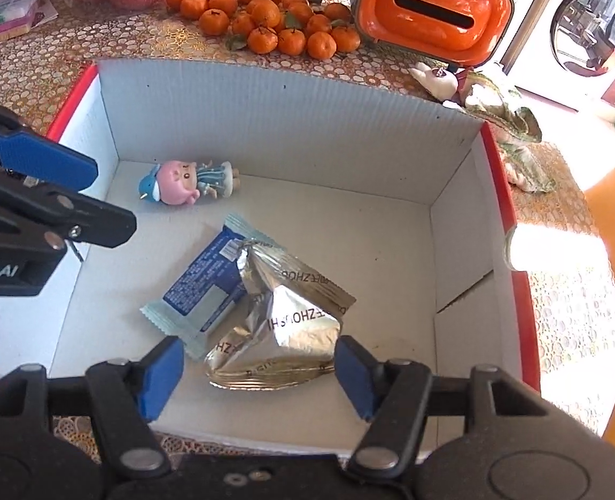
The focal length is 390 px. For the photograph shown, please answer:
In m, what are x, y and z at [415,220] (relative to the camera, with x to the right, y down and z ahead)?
(0.092, -0.025, 0.331)

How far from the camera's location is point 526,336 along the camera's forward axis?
18.3cm

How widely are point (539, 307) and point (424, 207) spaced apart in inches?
5.71

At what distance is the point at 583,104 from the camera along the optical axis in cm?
150.9

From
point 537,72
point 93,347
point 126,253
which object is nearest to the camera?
point 93,347

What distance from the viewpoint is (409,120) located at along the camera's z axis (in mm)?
260

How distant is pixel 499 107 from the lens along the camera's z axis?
38.0 cm

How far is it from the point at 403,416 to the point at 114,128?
29.2cm

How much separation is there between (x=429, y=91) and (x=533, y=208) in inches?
6.90

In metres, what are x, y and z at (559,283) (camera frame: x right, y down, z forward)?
(0.253, 0.033, 0.338)

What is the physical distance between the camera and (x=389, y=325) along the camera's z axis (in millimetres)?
283

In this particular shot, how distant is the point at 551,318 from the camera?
1.044 ft

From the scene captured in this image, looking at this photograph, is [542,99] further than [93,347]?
Yes

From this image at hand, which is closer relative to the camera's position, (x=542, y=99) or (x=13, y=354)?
(x=13, y=354)

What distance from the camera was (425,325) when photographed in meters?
0.288

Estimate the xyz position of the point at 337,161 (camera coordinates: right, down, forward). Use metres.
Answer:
(0.024, -0.068, 0.302)

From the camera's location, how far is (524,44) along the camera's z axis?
1273 mm

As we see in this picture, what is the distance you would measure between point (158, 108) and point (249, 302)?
0.152 meters

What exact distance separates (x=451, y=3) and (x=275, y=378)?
437 millimetres

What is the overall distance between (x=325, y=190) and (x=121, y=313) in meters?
0.187

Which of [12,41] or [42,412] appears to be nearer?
[42,412]

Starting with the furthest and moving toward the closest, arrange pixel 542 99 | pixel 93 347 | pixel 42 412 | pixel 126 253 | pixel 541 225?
1. pixel 542 99
2. pixel 541 225
3. pixel 126 253
4. pixel 93 347
5. pixel 42 412

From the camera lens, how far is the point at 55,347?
8.93 inches
